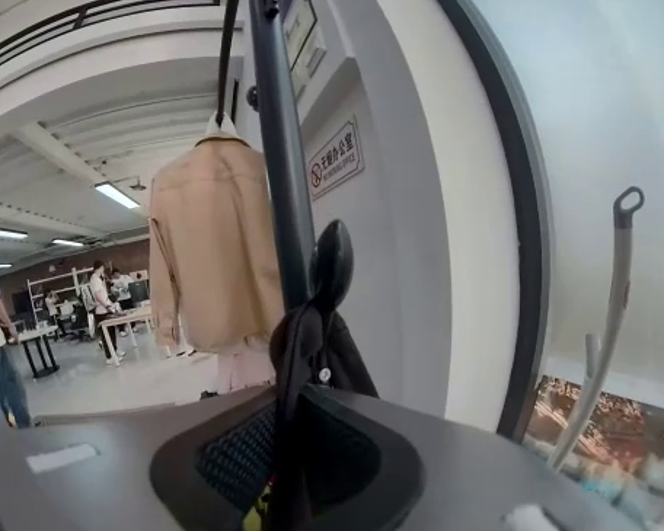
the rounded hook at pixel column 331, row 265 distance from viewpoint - 10.4cm
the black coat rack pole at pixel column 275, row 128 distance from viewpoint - 12.5cm
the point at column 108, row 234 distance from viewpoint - 364.9cm
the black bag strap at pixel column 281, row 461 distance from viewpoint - 8.7cm
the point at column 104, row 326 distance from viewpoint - 232.0cm
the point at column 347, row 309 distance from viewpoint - 56.2cm
